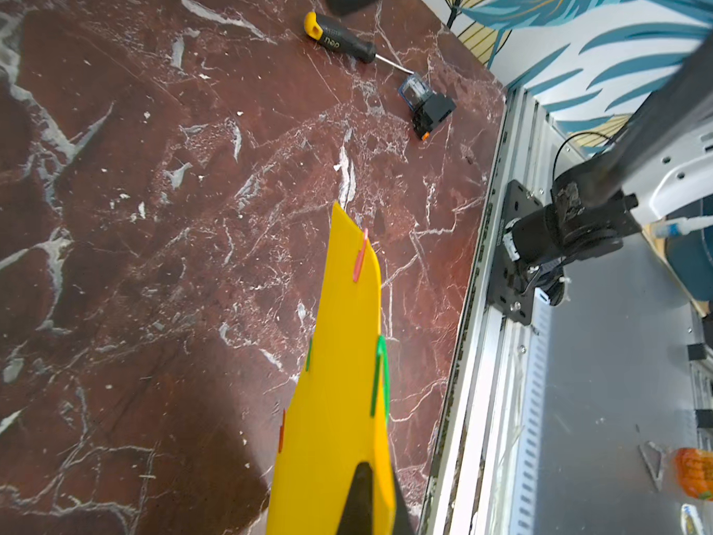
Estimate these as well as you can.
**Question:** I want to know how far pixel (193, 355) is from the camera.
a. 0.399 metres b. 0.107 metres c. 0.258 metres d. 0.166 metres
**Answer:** c

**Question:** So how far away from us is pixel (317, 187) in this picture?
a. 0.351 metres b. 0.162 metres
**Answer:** a

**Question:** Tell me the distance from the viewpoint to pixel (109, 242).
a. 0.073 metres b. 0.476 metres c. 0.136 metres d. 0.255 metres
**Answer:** d

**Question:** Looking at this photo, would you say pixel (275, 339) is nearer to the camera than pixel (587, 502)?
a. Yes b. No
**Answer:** a

